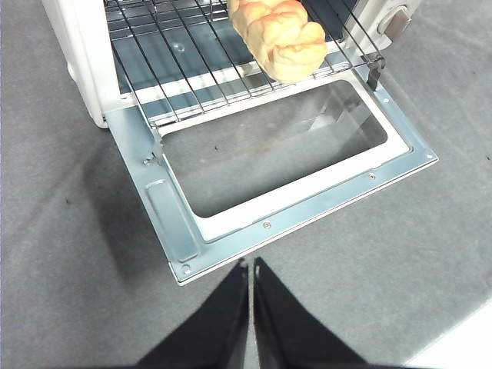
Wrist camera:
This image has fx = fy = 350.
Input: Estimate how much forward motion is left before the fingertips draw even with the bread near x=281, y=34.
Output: 0.201 m
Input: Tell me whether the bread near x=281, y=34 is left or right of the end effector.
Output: Right
